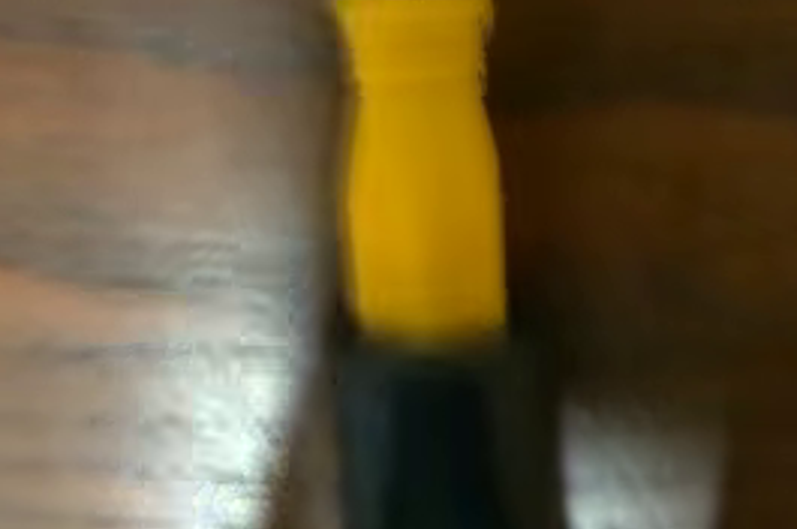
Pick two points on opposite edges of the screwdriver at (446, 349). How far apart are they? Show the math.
Real size ~ 1.4 cm
Edges: (337, 353), (529, 346)
Apparent size = sqrt((529 - 337)**2 + (353 - 346)**2) = 192 px
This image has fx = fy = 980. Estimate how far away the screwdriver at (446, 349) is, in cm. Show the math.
Distance from the camera = focal length * real size / apparent size = 980 * 1.4 / 192 = 7.1 cm
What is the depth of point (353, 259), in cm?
7.1
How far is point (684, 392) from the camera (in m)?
0.085
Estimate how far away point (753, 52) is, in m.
0.074
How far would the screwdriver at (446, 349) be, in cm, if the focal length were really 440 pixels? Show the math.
Distance from the camera = focal length * real size / apparent size = 440 * 1.4 / 192 = 3.2 cm
